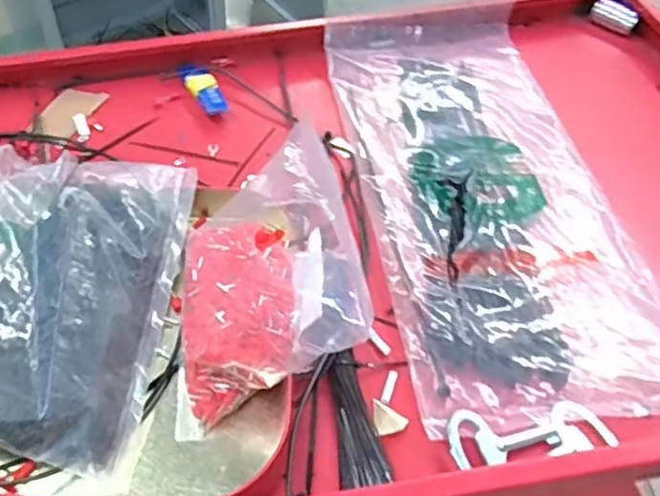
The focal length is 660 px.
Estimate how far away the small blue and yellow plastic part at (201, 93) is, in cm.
56.3
